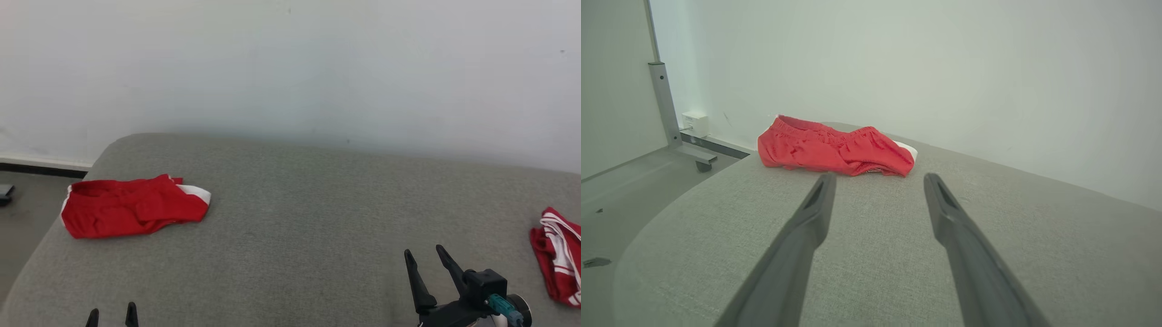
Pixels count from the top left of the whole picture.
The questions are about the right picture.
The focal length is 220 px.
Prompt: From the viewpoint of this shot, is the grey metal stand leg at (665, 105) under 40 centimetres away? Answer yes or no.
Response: No.

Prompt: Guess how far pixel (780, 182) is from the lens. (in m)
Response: 0.318

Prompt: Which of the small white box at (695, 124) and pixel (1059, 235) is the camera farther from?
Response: small white box at (695, 124)

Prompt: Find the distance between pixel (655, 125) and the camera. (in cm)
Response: 73.7

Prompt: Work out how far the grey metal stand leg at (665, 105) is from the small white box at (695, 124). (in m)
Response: 0.135

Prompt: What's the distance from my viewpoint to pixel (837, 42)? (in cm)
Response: 66.8

